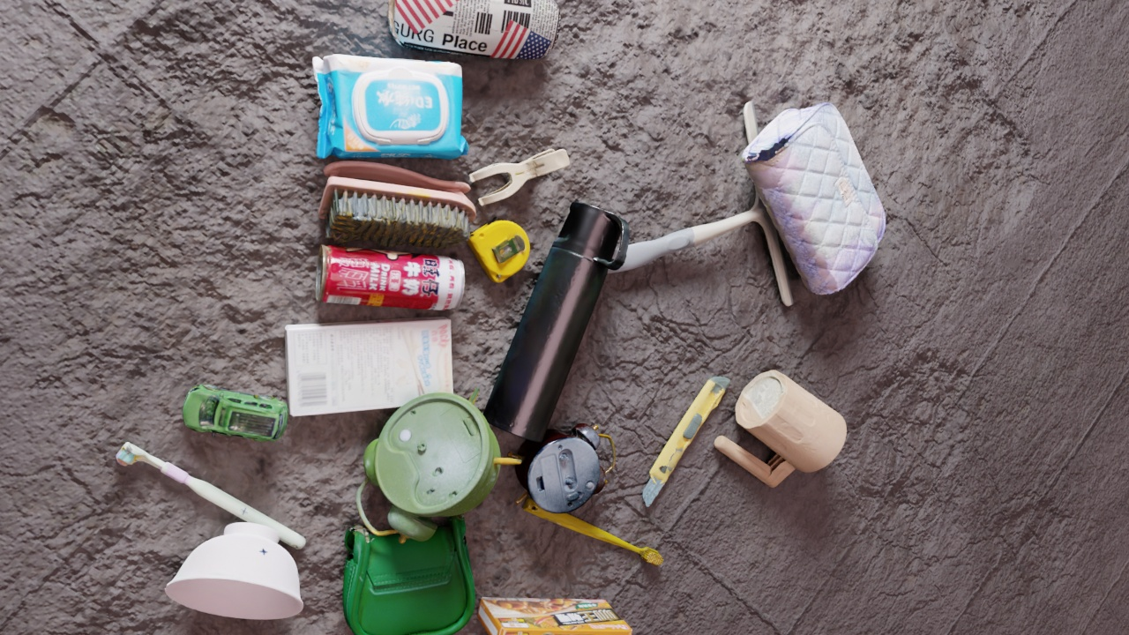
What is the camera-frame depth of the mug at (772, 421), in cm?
96.1
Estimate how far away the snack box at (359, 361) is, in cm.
78.6
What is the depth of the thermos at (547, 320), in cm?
82.2
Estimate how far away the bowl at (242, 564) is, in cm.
73.9
